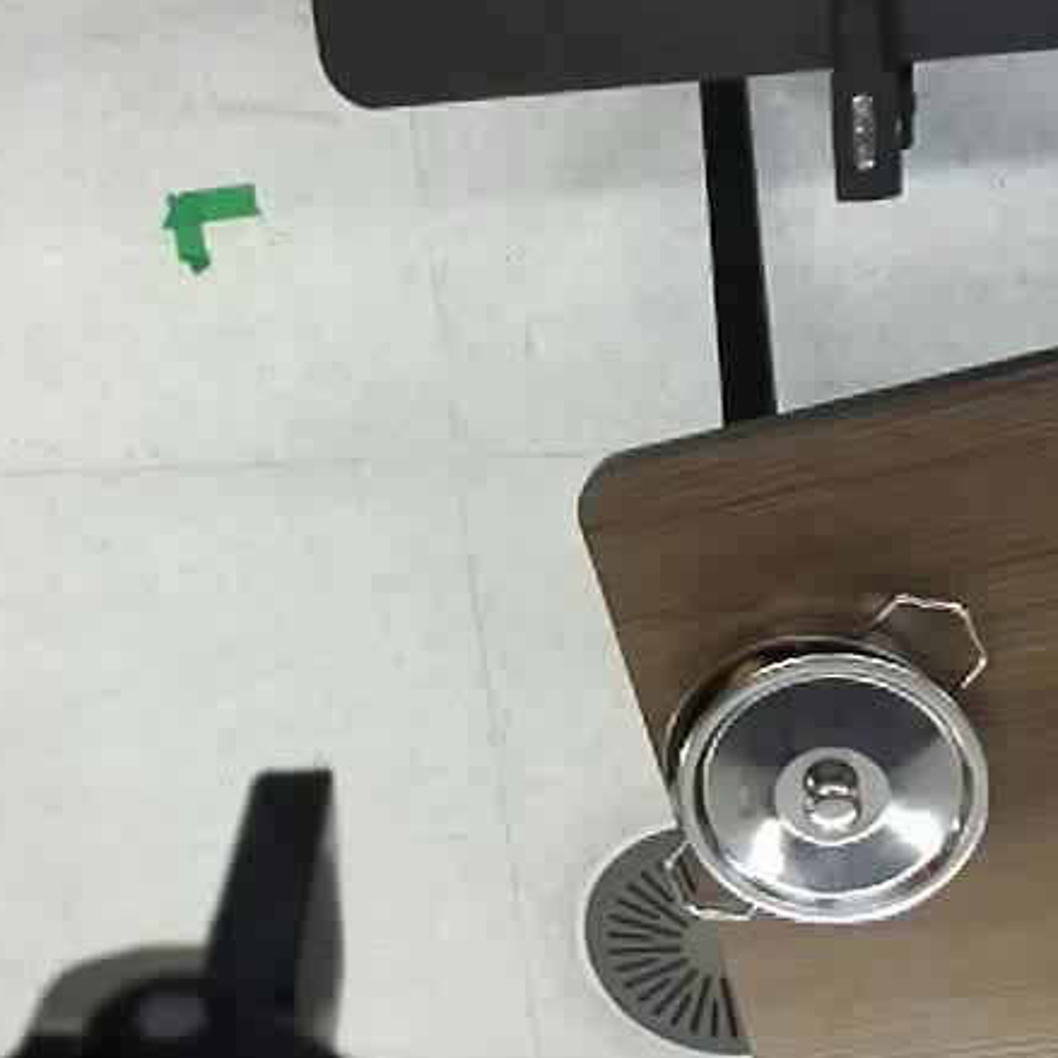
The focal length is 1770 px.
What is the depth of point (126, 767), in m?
1.603
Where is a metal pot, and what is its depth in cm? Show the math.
Position in the image: (820, 743)
Endpoints: (666, 759), (984, 759)
Size in the image = 984 - 666 = 318 px
True size ≈ 10.3 cm
Distance = focal length · true size / size in the image = 1770 · 10.3 / 318 = 57.3 cm
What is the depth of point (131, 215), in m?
1.380
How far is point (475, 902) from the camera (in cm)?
157.4
